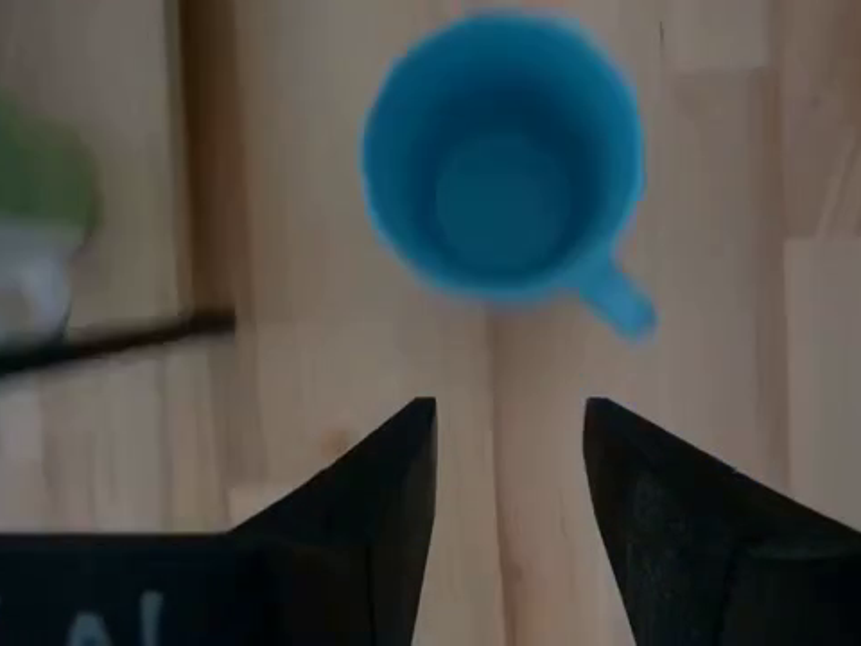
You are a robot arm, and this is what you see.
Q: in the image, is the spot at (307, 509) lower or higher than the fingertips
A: In the image, the spot at (307, 509) appears lower than the fingertips.
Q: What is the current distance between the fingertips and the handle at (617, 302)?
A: The fingertips are 9.5 centimeters from the handle at (617, 302).
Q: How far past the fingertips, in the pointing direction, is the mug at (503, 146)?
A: Looks like 17.7 centimeters.
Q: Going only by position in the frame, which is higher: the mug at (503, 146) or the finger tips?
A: The mug at (503, 146) is higher in the frame.
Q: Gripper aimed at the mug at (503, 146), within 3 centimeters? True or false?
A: false
